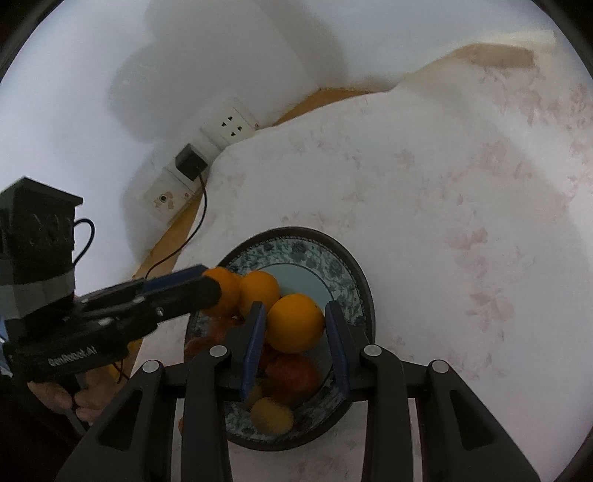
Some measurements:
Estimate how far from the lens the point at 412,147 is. Roughly 7.2 inches.
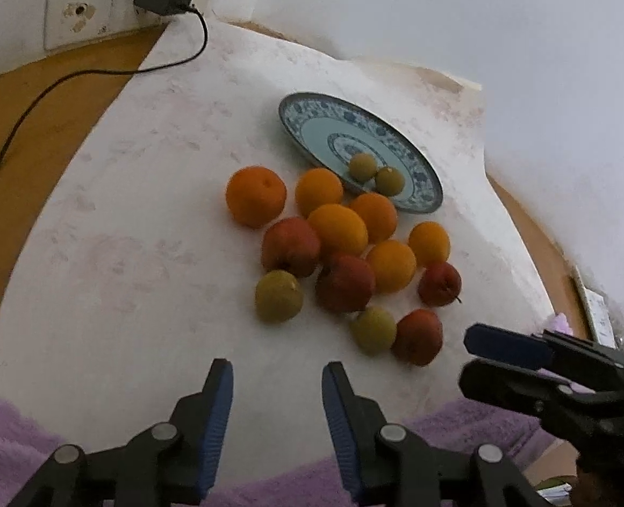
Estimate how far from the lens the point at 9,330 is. Roughly 3.8 inches.
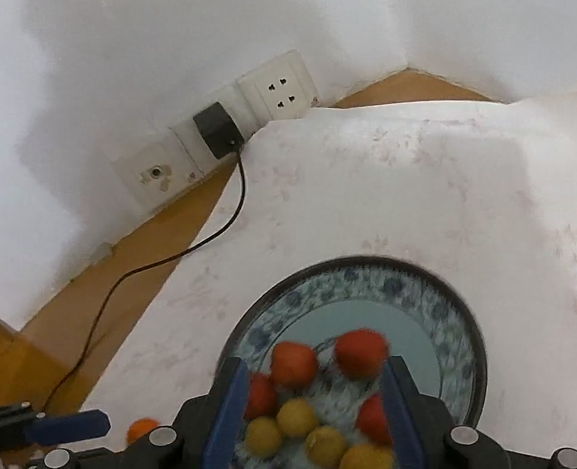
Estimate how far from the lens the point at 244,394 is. Roughly 4.1 inches.
